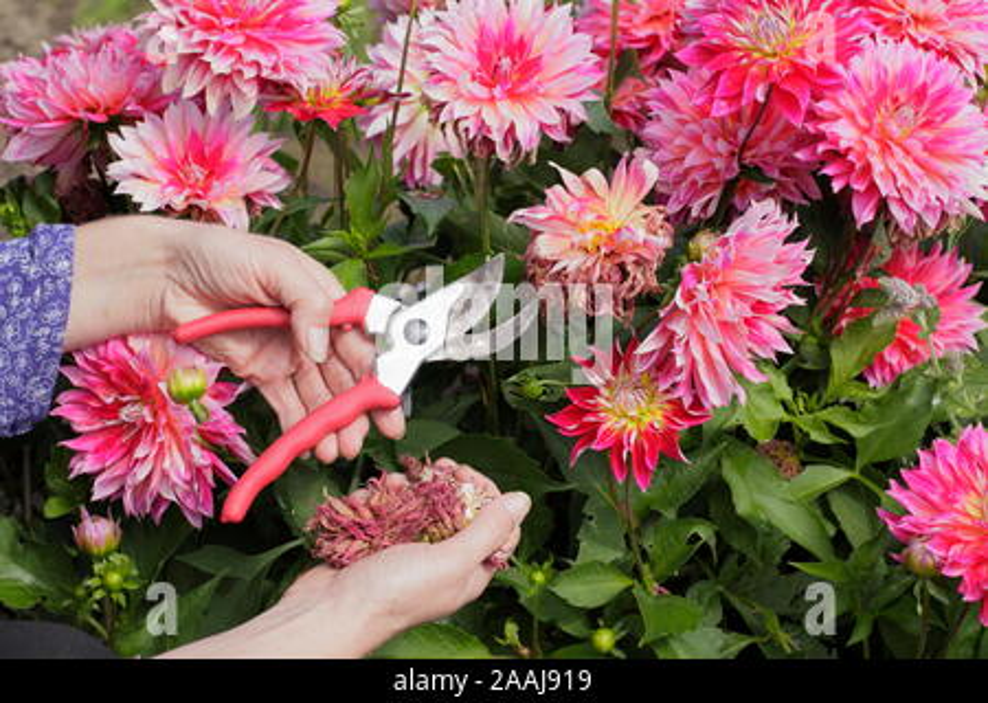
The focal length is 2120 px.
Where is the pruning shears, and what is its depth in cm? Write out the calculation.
Pixel: (389, 365)
Endpoints: (222, 510), (499, 291)
Span in pixels = sqrt((499 - 222)^2 + (510 - 291)^2) = 353 px
Physical span: about 20.0 cm
Distance from the camera = focal length * physical span / span in pixels = 2120 * 20.0 / 353 = 120.1 cm
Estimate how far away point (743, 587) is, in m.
1.25
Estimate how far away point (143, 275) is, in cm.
127.5
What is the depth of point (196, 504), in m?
1.26
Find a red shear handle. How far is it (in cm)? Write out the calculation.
Pixel: (273, 317)
Endpoints: (172, 332), (369, 304)
Span in pixels = sqrt((369 - 172)^2 + (332 - 304)^2) = 199 px
Physical span: about 11.3 cm
Distance from the camera = focal length * physical span / span in pixels = 2120 * 11.3 / 199 = 120.4 cm
